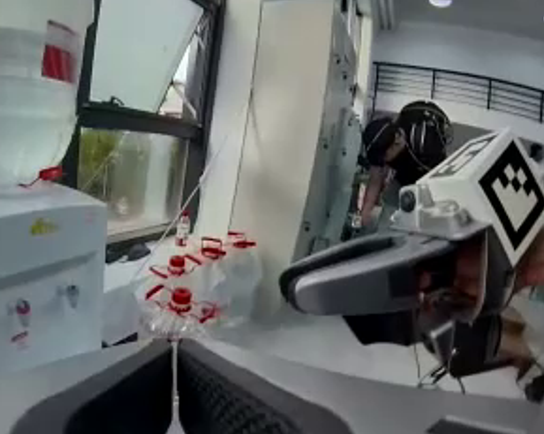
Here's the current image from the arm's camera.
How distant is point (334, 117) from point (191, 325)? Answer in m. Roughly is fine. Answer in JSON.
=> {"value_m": 1.4}
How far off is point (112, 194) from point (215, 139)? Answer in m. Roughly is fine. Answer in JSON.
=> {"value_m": 0.7}
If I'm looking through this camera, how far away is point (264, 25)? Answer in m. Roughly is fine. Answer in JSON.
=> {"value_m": 1.5}
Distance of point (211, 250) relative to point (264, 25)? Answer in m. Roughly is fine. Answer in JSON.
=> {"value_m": 1.3}
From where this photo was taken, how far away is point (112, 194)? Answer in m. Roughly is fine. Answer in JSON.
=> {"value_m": 1.3}
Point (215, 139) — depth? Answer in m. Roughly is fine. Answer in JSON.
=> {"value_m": 1.7}
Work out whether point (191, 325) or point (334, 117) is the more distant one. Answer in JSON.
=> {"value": "point (334, 117)"}
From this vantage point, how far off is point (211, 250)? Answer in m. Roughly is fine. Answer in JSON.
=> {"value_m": 1.3}
